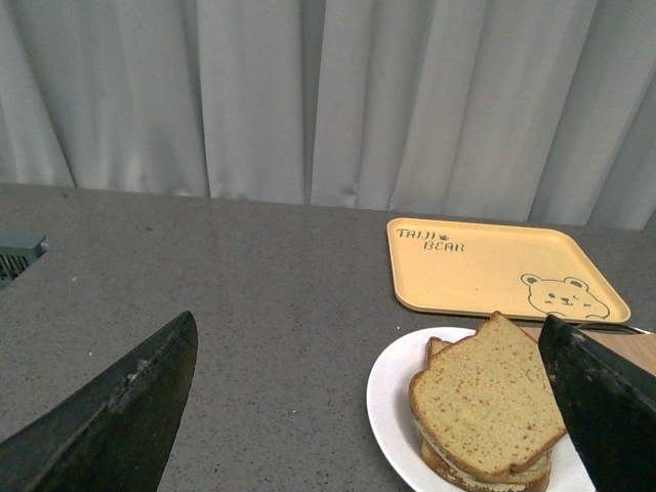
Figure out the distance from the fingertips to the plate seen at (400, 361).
roughly 333 millimetres

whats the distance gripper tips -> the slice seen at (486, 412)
roughly 281 millimetres

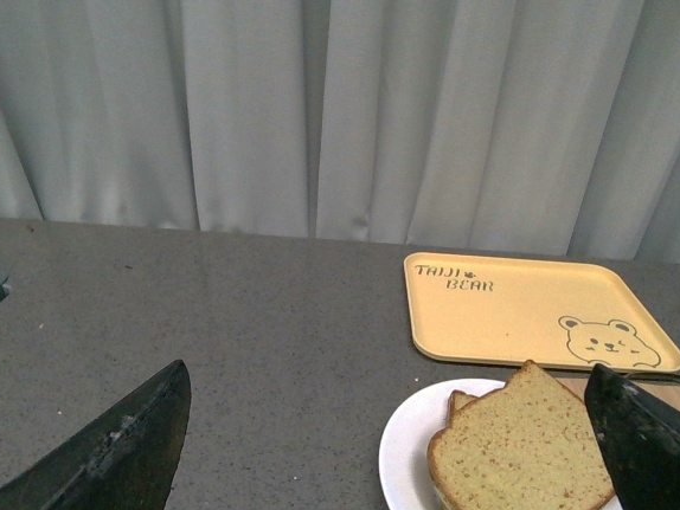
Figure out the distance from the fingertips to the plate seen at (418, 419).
roughly 331 millimetres

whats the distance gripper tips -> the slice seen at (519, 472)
roughly 280 millimetres

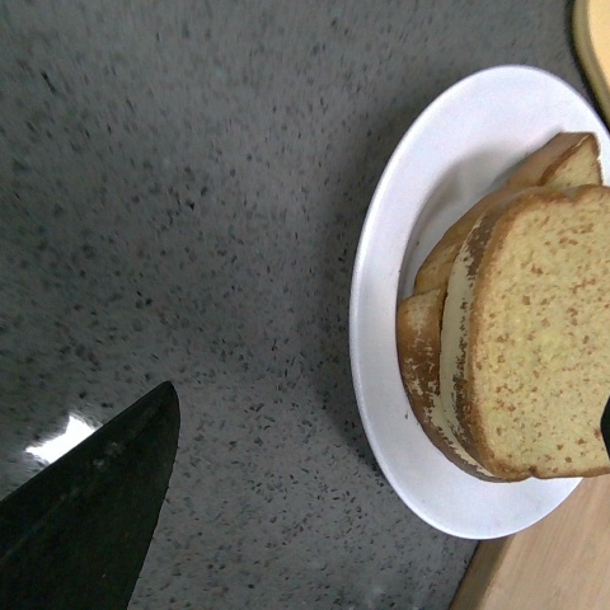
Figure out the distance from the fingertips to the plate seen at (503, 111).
roughly 149 millimetres

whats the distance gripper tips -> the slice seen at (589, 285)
roughly 112 millimetres

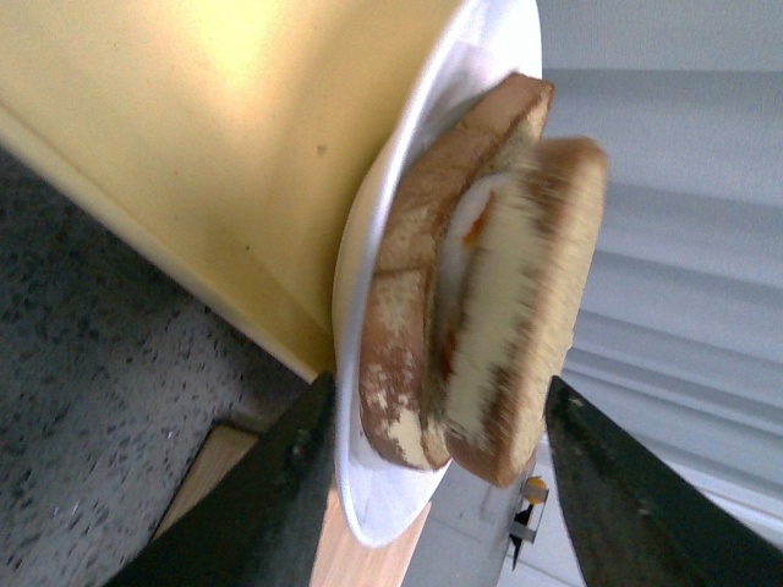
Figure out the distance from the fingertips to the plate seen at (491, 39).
roughly 121 millimetres

